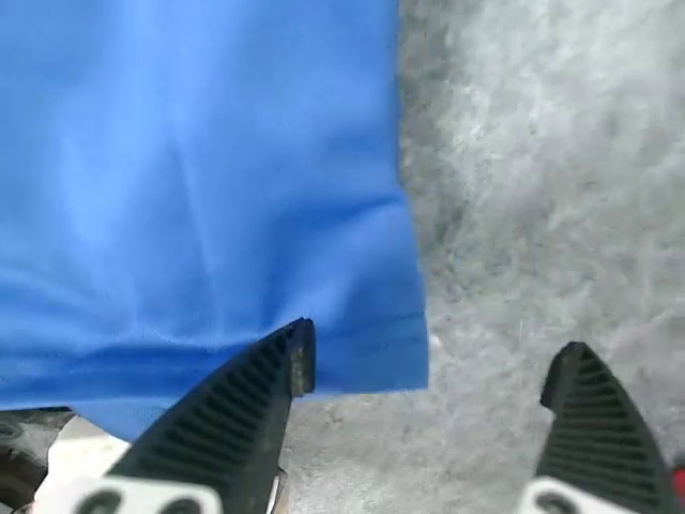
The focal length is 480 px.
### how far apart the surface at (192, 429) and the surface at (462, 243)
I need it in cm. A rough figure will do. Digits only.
11

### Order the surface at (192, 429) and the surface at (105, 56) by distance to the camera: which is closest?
surface at (192, 429)

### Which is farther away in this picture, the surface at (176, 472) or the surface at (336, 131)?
surface at (336, 131)

